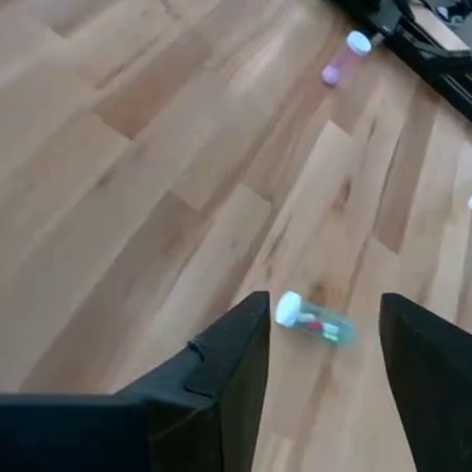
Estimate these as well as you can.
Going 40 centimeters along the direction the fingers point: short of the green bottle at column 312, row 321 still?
no
